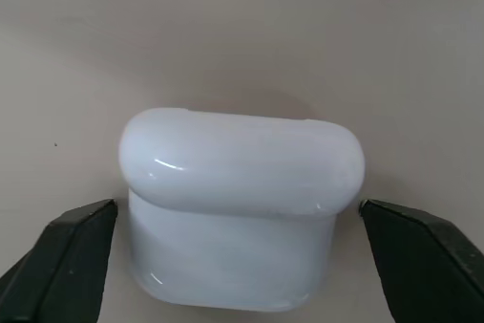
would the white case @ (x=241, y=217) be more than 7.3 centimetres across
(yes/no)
No.
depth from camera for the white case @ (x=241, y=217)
The camera is 85 millimetres from the white case @ (x=241, y=217).
